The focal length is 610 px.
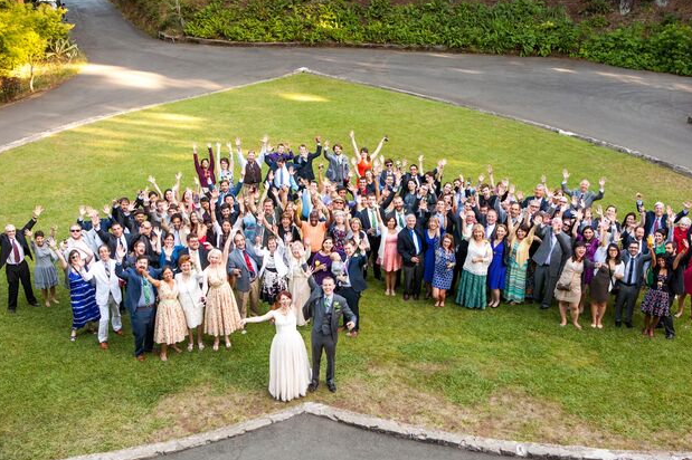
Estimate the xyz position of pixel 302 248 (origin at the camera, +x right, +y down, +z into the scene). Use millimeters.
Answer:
(-706, 299, 9893)

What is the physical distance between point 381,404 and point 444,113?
16.0 meters

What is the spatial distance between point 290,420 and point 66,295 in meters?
6.02

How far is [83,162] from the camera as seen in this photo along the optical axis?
18369 millimetres

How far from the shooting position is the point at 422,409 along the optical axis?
8.47 metres

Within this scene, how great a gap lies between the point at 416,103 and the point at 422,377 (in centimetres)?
1634

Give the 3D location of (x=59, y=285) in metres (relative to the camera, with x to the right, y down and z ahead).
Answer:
(-5.71, 1.11, 12.22)

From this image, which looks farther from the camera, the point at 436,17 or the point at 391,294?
the point at 436,17

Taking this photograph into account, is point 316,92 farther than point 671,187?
Yes

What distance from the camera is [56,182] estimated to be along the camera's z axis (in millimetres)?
16985

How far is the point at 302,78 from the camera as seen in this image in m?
26.9

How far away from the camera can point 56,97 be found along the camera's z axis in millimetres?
24567

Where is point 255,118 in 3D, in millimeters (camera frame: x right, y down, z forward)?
(-3245, -3984, 21972)

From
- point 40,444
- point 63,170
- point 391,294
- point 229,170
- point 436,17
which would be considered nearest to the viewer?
point 40,444

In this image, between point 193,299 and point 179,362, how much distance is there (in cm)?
102

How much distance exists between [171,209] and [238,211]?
125 centimetres

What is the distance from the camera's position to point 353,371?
931 centimetres

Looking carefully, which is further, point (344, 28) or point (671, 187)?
point (344, 28)

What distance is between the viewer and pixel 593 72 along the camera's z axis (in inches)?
1096

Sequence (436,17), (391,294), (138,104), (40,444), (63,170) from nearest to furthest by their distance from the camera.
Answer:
(40,444), (391,294), (63,170), (138,104), (436,17)

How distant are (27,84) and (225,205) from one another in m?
19.2

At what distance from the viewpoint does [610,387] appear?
8.97 meters

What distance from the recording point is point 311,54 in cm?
3125
